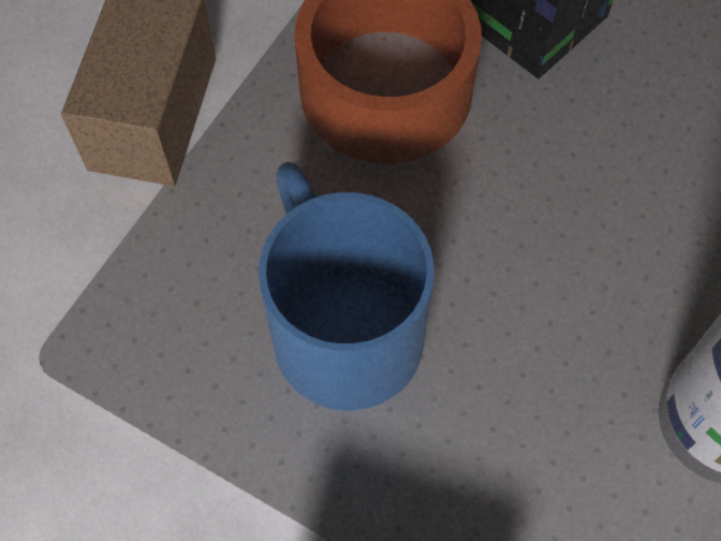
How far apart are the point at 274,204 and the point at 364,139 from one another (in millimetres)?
56

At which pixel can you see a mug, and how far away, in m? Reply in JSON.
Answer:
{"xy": [344, 294], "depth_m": 0.496}

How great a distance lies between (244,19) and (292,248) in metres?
0.18

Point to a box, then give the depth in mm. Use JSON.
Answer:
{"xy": [141, 88], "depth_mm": 488}

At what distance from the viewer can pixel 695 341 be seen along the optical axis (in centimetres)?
48.9

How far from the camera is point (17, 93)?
0.55 metres

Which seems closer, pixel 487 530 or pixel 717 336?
pixel 717 336

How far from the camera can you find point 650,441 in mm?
468

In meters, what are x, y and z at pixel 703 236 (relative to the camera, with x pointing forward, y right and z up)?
(0.513, 0.171, 0.017)

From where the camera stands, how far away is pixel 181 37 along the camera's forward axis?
0.50 m

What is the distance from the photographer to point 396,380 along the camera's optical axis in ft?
1.51

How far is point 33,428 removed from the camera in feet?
1.55

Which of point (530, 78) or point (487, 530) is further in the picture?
point (530, 78)

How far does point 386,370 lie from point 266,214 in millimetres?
122

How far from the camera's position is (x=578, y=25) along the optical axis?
0.54m

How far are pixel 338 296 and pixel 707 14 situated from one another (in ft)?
0.88

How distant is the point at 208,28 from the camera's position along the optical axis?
1.748 ft

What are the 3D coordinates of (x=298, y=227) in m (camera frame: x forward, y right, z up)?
(0.442, -0.026, 0.018)
